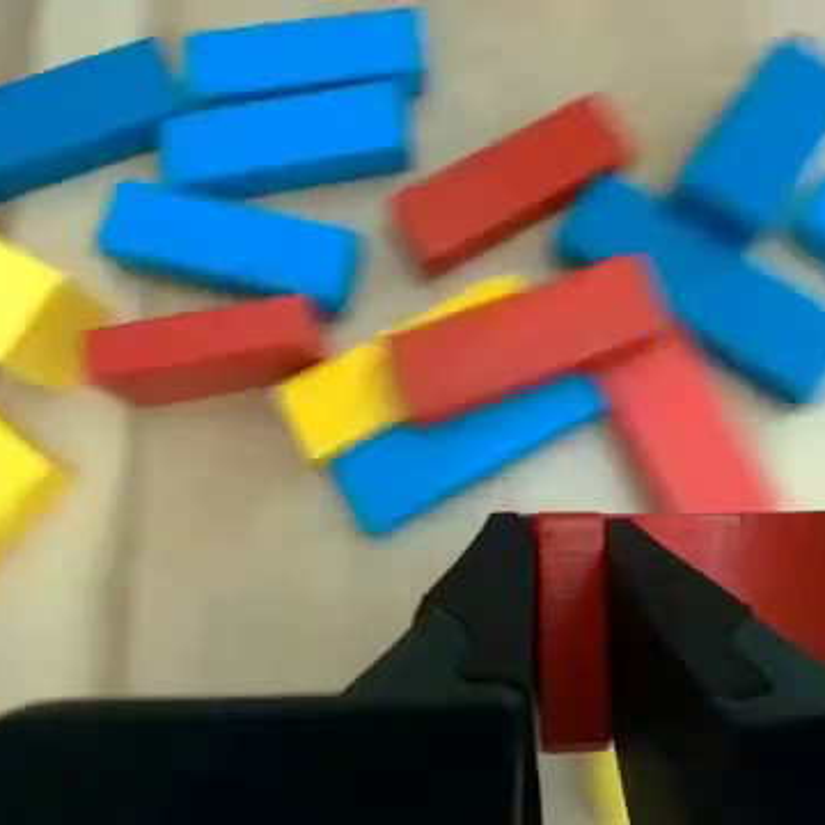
(1) If the red block at pixel column 509, row 184 were moved halfway toward the blue block at pixel column 21, row 136, would it then be right of the blue block at pixel column 21, row 136 in the camera's view?
Solution: Yes
(2) After turning the image a quarter turn counterclockwise, would the red block at pixel column 509, row 184 sit below or above the blue block at pixel column 21, row 136?
Solution: Above
